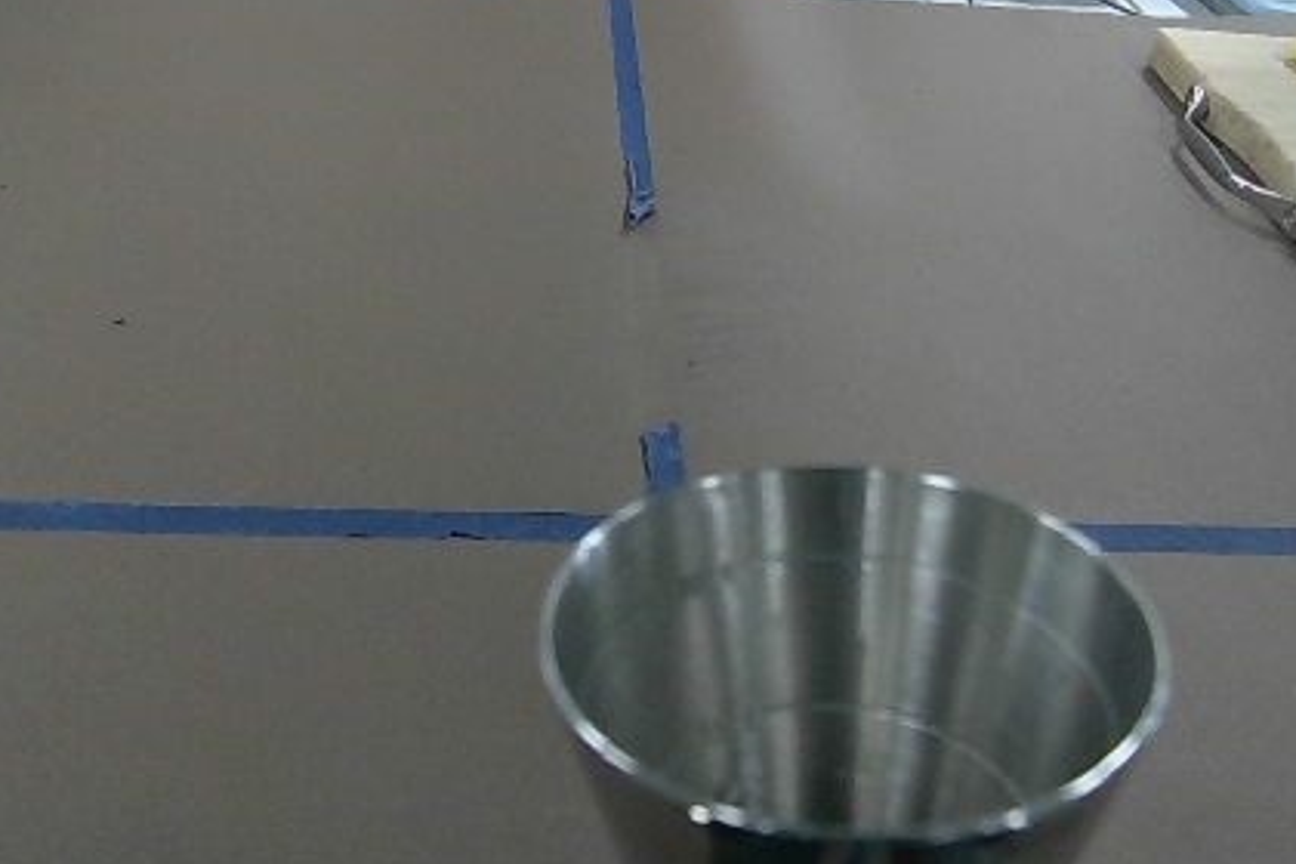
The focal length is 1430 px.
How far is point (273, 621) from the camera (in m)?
0.300
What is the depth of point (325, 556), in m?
0.319
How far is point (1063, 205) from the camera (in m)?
0.514
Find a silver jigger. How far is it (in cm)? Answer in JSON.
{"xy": [859, 695], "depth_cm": 20.6}
